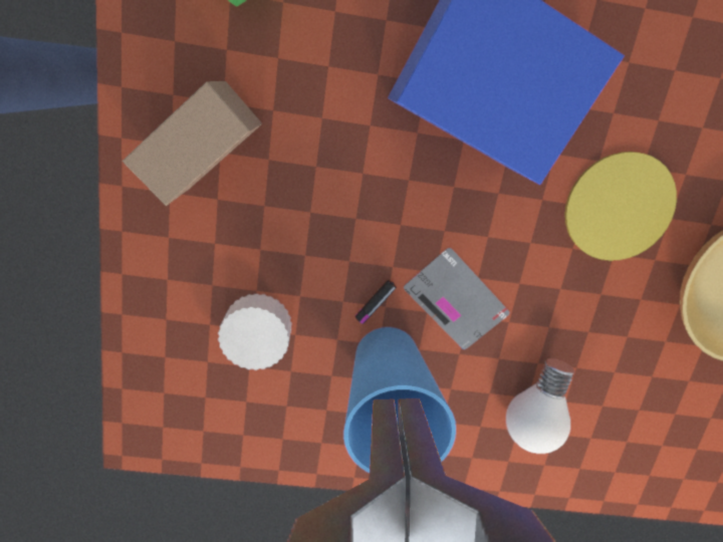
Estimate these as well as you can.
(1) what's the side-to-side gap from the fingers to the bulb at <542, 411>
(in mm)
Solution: 155 millimeters right.
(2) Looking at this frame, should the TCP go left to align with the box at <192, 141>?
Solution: Yes.
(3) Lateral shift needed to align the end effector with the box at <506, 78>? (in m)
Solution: 0.090 meters right.
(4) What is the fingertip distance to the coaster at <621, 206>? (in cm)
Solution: ~38.1 centimeters.
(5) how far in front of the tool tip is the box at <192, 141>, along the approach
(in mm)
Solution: ~252 millimeters.
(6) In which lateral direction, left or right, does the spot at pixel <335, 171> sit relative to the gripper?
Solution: Left.
